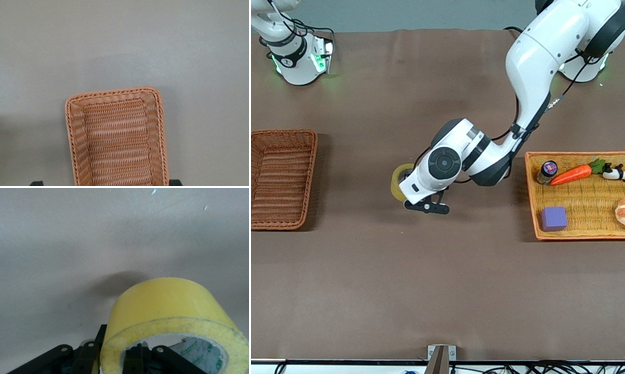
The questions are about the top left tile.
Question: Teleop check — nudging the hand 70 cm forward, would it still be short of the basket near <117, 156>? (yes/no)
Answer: no

